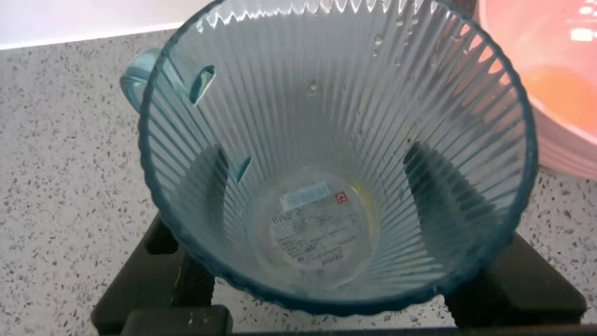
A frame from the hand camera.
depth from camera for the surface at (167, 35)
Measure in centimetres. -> 26.0
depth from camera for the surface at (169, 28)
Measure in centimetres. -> 26.3
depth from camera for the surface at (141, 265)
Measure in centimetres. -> 7.3
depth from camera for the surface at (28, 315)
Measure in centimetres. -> 19.0
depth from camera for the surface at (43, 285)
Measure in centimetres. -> 19.6
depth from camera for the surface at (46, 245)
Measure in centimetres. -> 20.6
